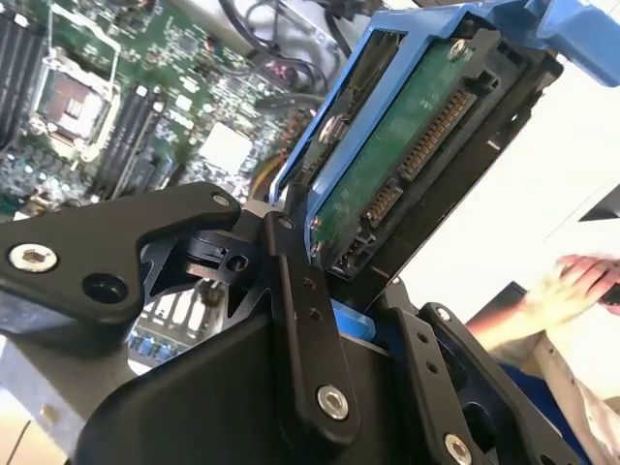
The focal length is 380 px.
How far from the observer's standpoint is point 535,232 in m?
0.54

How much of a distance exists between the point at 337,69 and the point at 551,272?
1.879 ft

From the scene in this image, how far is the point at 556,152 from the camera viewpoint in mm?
477

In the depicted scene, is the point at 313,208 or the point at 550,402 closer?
the point at 313,208

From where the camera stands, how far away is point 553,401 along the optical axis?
89.6 centimetres

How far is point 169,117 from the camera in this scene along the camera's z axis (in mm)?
416

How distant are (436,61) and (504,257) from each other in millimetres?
530

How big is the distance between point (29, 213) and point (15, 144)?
0.08m

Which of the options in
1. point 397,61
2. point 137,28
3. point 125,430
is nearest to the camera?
point 125,430

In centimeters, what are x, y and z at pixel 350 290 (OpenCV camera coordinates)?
(1.1, 1.6, 11.0)

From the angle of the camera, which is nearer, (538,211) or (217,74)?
(217,74)

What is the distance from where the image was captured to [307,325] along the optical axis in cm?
7.6

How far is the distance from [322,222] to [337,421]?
0.07 metres

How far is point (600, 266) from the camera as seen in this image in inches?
26.23

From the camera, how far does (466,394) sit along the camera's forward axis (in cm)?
9.9

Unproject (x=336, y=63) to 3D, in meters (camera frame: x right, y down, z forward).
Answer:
(0.028, -0.184, 0.405)

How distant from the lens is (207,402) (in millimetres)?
60

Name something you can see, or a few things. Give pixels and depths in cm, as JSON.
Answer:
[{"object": "green circuit board", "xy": [405, 142], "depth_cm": 9.7}]
